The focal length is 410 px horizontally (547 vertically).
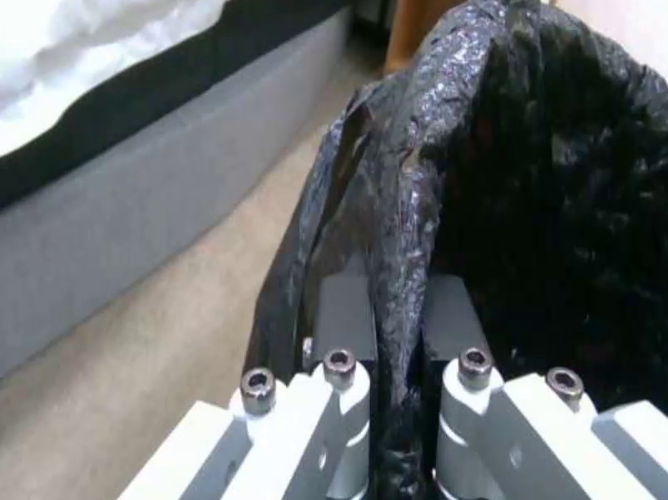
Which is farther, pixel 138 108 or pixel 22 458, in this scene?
pixel 138 108

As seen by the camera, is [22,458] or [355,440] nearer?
[355,440]

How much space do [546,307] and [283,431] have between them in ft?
0.646

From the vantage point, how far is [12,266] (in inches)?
18.40

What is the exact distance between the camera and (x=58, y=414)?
508mm

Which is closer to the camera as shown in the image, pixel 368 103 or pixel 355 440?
pixel 355 440

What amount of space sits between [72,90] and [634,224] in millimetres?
463

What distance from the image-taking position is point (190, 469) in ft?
0.227

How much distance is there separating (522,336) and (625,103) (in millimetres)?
106

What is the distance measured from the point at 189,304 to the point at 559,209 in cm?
57.1

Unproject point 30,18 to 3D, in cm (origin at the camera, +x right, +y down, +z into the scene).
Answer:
(-23.8, -13.6, 33.0)

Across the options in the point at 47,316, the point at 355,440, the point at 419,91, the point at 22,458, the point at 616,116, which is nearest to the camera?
the point at 355,440

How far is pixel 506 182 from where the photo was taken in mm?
177

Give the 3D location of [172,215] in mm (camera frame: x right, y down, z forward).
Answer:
(-256, -41, 660)

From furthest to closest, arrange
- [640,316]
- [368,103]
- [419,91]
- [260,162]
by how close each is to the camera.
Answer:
[260,162] > [640,316] > [368,103] > [419,91]

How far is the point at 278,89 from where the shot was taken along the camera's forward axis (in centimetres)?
83.5

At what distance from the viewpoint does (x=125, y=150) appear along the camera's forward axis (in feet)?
1.792

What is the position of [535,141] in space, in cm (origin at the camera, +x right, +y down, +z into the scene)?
(8.3, -3.4, 16.6)

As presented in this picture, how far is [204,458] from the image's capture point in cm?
7.1

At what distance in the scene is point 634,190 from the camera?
187mm

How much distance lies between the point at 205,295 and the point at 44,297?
0.699 feet

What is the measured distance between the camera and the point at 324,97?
1150 millimetres

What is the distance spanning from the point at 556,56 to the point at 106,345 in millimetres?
607
